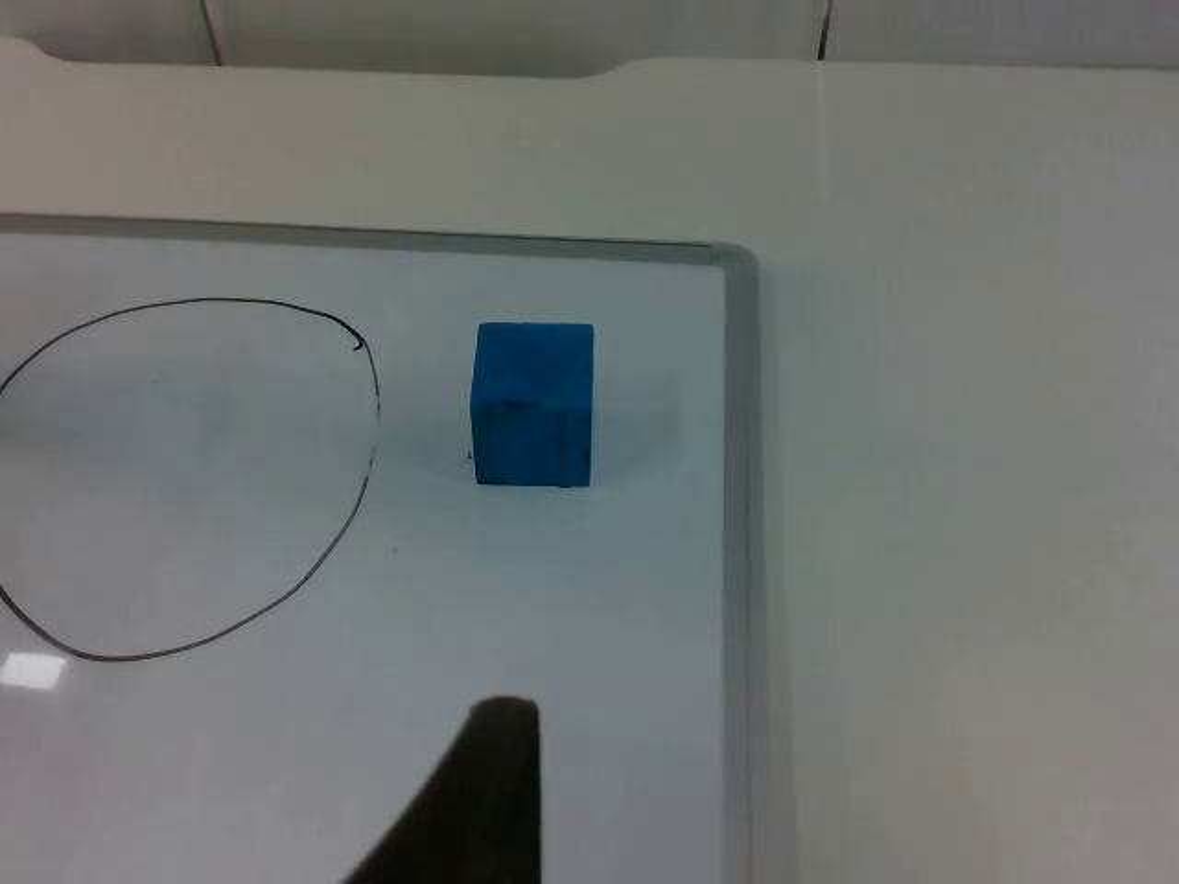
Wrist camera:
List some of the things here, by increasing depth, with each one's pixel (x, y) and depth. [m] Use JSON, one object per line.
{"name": "blue cube", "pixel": [531, 395], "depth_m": 0.440}
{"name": "whiteboard", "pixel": [266, 413], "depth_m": 0.505}

